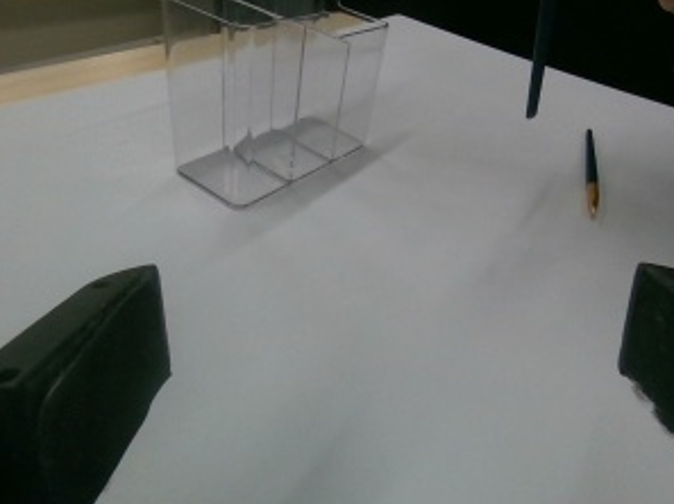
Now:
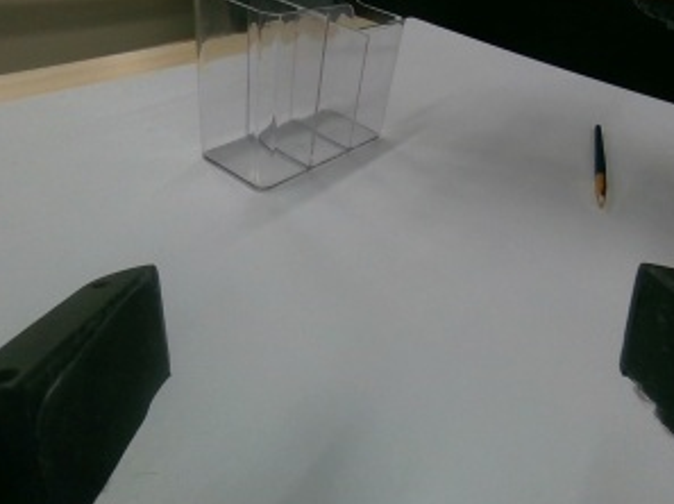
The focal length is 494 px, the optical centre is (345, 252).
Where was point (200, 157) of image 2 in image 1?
[174, 173]
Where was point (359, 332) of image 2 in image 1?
[340, 363]
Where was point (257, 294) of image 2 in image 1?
[231, 321]
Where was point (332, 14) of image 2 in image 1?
[310, 20]
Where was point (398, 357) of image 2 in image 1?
[381, 390]
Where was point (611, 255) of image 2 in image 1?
[605, 270]
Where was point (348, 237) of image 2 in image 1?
[330, 255]
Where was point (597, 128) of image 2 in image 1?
[589, 133]
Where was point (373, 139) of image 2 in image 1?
[357, 149]
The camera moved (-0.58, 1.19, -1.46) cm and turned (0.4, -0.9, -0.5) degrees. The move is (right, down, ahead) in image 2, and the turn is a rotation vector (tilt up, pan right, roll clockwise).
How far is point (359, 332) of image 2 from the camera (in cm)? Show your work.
Match in image 1: (340, 363)
Lens distortion: small
Corrected for the turn = (340, 363) rotated by (-0.4, 0.9, 0.5) degrees = (347, 367)
Shift in y = 367 - 332 = 35 px
Pixels from centre = 367 - 252 = 115 px
Depth = (focal length · move down - pixels from centre · move ahead) / shift = (494 · 1.19 - 115 · (-1.46)) / 35 = (587.86 - (-167.9)) / 35 = 755.76 / 35 = 21.6 cm
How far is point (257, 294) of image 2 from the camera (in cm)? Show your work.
Match in image 1: (231, 321)
Lens distortion: small
Corrected for the turn = (231, 321) rotated by (-0.4, 0.9, 0.5) degrees = (238, 323)
Shift in y = 323 - 294 = 29 px
Pixels from centre = 323 - 252 = 71 px
Depth = (focal length · move down - pixels from centre · move ahead) / shift = (494 · 1.19 - 71 · (-1.46)) / 29 = (587.86 - (-103.66)) / 29 = 691.52 / 29 = 23.8 cm
